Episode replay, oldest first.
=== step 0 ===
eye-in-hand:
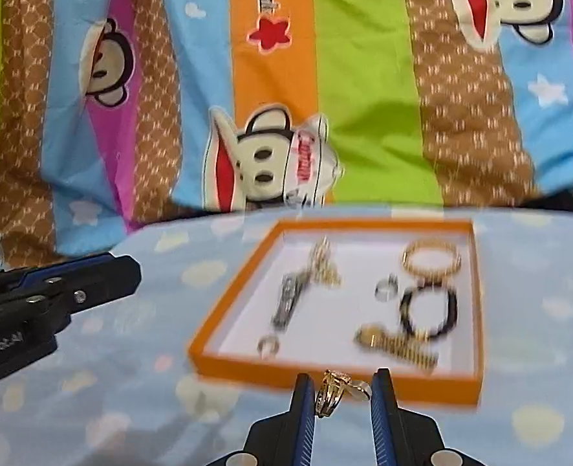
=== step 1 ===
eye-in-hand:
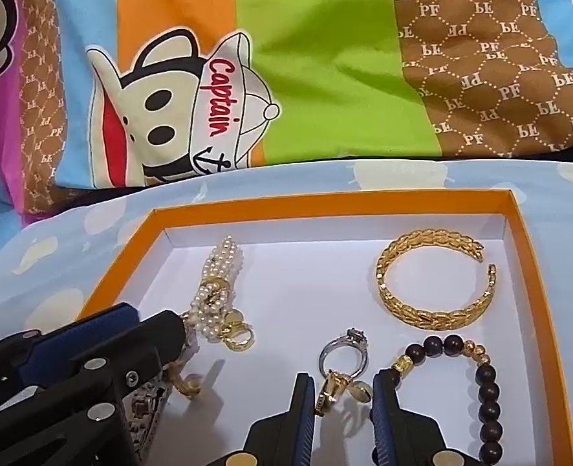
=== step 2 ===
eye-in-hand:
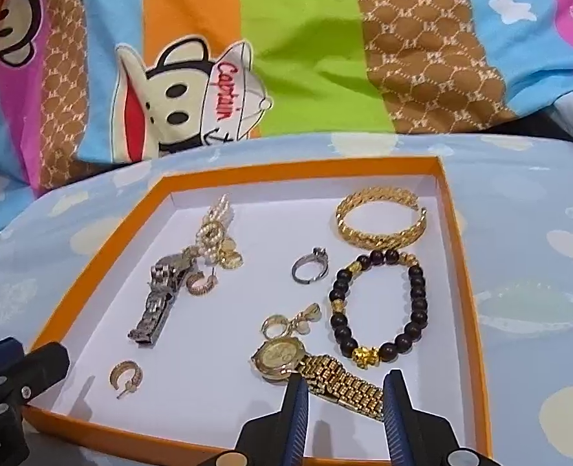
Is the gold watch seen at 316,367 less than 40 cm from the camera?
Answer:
yes
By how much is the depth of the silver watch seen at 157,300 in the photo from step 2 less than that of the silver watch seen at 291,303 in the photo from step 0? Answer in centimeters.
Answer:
13.3
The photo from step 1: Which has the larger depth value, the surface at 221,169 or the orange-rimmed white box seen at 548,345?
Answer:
surface at 221,169
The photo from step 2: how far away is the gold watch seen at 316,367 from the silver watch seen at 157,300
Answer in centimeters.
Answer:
10.5
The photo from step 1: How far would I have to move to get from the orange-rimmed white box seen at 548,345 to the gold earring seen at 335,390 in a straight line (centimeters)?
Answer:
7.5
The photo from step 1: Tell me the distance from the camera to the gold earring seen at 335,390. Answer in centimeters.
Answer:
12.3
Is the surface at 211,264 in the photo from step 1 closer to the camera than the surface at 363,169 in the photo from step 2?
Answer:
yes
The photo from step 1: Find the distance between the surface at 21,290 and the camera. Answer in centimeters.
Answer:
27.4
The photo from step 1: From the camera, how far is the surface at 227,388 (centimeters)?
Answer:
16.2
